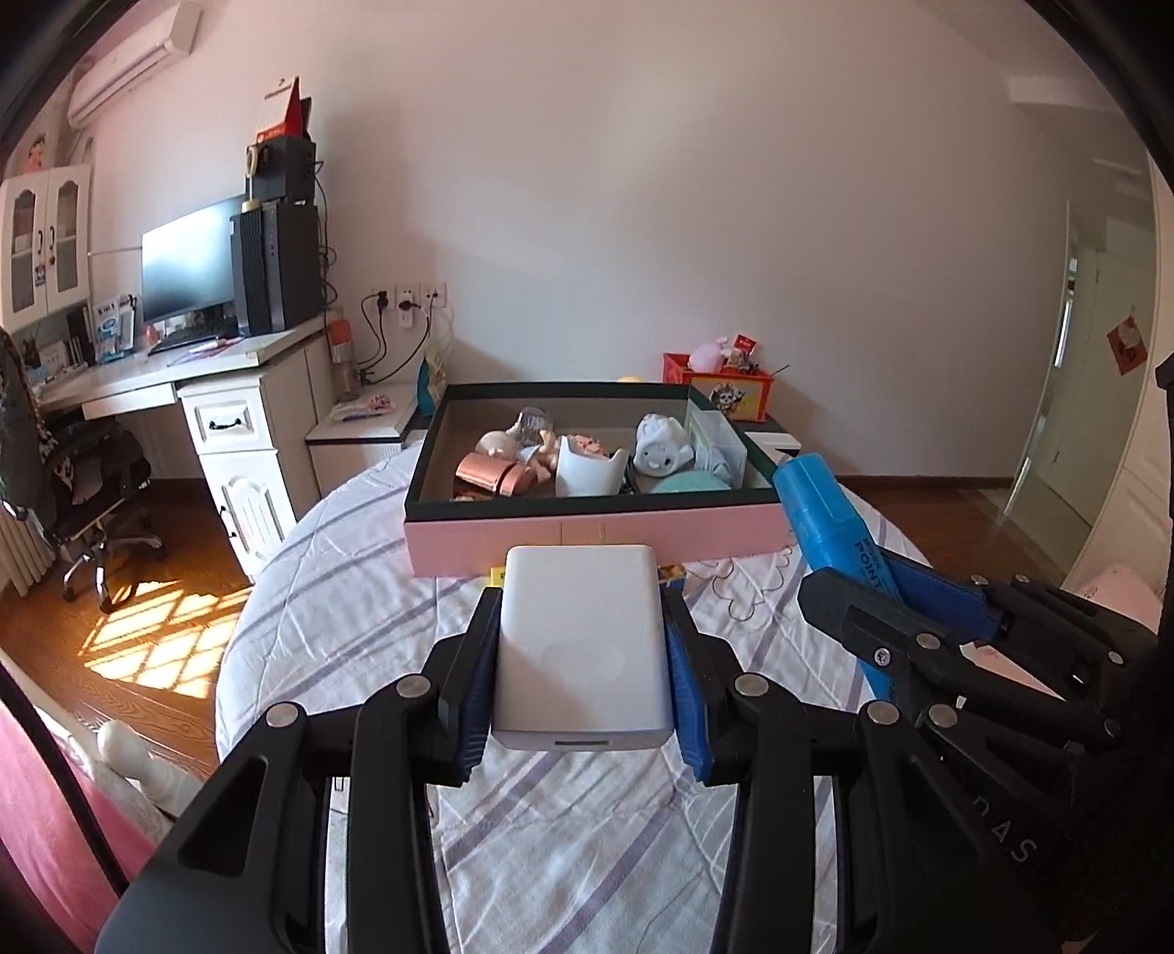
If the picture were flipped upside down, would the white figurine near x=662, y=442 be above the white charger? no
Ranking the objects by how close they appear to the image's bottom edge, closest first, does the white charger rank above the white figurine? yes
